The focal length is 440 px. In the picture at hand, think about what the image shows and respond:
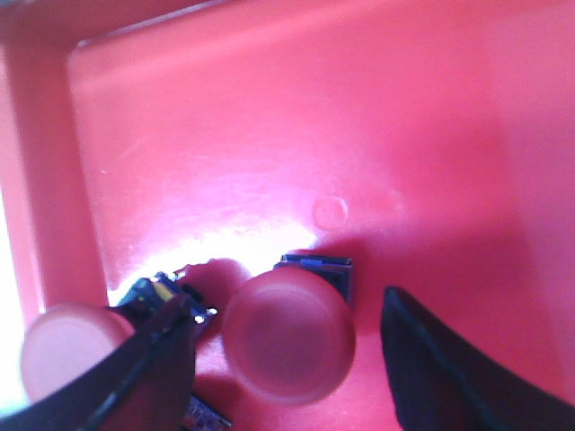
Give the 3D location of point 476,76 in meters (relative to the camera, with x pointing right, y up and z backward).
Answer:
(0.081, 0.054, -0.188)

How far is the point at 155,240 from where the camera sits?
210 millimetres

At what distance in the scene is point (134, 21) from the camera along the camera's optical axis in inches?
8.39

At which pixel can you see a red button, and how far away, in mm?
(289, 334), 121 mm

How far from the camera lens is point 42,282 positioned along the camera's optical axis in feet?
0.62

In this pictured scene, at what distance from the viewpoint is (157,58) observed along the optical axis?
21.4 centimetres

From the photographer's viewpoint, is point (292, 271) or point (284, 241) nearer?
point (292, 271)

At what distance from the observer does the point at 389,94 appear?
194 mm

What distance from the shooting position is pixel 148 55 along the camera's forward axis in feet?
0.70

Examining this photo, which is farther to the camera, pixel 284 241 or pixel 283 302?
pixel 284 241

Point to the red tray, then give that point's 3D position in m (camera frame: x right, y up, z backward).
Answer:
(269, 134), at (-0.007, 0.033, -0.203)

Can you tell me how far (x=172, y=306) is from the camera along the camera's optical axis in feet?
0.34

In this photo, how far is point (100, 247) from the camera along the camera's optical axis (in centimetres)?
21.4

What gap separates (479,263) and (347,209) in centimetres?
5.9

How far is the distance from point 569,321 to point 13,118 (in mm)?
248

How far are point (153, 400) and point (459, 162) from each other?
15.4 cm

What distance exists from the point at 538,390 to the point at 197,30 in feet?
0.65

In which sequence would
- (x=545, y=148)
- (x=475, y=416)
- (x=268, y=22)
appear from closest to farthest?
(x=475, y=416) < (x=545, y=148) < (x=268, y=22)

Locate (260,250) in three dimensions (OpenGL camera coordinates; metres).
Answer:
(-0.011, -0.021, -0.201)
